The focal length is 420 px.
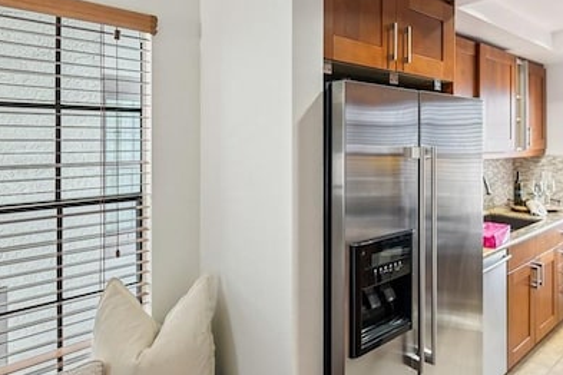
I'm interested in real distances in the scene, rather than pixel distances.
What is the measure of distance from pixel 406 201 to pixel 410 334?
0.53m

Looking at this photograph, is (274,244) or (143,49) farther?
(143,49)

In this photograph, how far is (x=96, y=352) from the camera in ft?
4.99

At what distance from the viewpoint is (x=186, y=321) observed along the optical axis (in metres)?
1.58

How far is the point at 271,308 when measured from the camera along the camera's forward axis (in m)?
1.46

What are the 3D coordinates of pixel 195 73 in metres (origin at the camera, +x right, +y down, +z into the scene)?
(-0.35, -0.48, 1.81)

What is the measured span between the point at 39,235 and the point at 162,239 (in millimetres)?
408

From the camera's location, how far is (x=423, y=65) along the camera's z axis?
74.2 inches

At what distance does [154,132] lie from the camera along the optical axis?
1727 mm

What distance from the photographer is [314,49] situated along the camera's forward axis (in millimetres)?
1398

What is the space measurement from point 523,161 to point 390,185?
10.8ft

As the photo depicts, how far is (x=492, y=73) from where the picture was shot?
300 centimetres

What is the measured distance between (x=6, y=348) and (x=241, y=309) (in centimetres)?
75

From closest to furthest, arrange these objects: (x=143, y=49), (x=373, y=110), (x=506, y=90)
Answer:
(x=373, y=110)
(x=143, y=49)
(x=506, y=90)

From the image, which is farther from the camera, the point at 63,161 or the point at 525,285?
the point at 525,285

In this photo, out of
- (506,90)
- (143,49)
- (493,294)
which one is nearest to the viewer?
(143,49)

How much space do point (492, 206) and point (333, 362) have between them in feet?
9.55

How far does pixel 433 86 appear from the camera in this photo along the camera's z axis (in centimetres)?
206

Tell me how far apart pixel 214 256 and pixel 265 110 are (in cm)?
66

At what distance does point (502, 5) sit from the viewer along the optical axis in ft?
8.76

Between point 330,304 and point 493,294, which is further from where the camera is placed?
point 493,294

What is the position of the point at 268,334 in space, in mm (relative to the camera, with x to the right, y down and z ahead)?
(-35, 497, 1481)

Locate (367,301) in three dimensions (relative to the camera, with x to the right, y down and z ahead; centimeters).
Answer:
(32, 41, 151)
